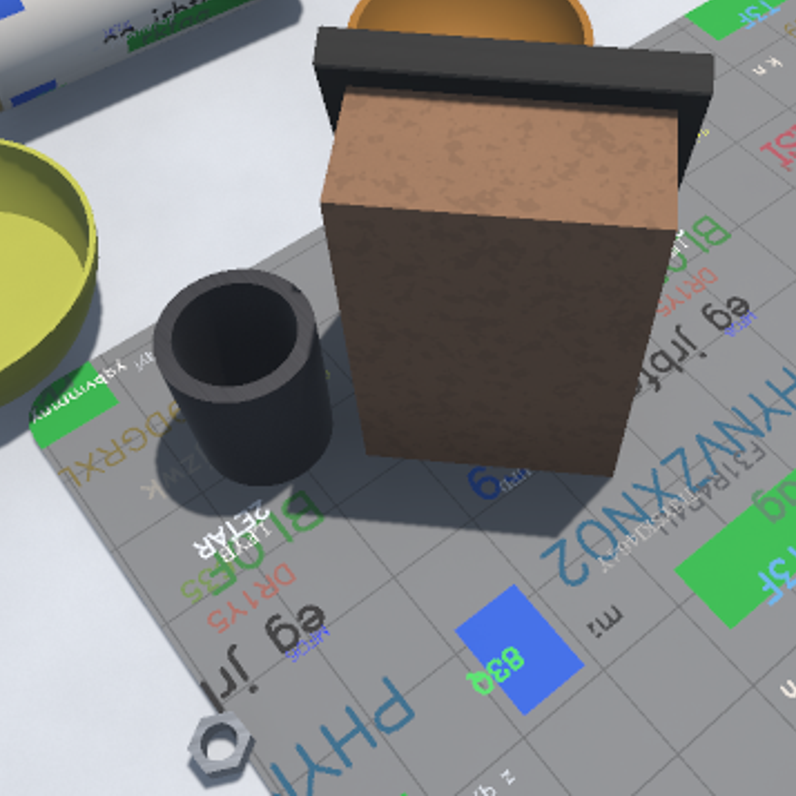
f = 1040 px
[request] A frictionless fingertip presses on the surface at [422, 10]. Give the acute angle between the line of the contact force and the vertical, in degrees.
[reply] Approx. 57°
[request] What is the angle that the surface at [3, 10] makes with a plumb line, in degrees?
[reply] Approx. 27°
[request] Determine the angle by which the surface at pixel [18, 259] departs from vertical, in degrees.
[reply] Approx. 90°
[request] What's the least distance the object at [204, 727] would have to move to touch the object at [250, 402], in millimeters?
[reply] Approx. 62 millimeters
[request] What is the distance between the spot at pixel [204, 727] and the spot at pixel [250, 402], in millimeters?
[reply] Approx. 77 millimeters
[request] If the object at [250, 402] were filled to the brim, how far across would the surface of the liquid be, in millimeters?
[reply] Approx. 31 millimeters
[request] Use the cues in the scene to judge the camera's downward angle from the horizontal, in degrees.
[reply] Approx. 59°
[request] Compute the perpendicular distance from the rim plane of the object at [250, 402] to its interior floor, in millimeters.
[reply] Approx. 45 millimeters
